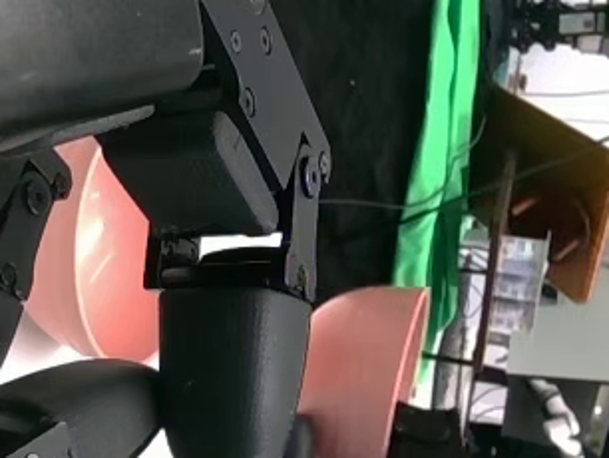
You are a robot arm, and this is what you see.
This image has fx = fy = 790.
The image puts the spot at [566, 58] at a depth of 6.0 ft.
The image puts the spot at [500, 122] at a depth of 4.3 ft.
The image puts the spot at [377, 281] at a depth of 3.9 ft.
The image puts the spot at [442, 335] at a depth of 4.3 ft.
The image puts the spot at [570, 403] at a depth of 9.1 ft.
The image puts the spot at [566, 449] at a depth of 9.0 ft.
